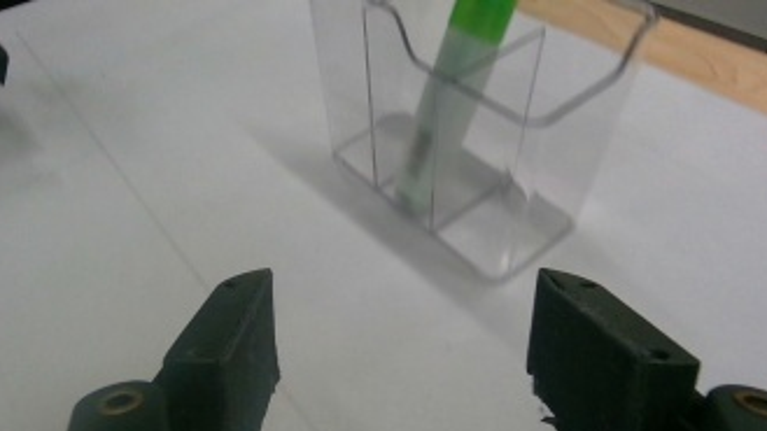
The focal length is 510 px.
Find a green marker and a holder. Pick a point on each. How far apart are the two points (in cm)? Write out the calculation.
Green marker: at (460, 47), depth ≈ 20.6 cm
Holder: at (495, 122), depth ≈ 17.1 cm
Offset in the image plane ≈ 4.1 cm
Depth offset = 20.6 - 17.1 = 3.5 cm
Total distance = √(offset in the image plane² + depth offset²) = √(4.1² + 3.5²) = 5.4 cm
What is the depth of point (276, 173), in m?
0.28
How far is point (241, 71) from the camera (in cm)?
35.1
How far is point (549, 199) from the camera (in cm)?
20.4
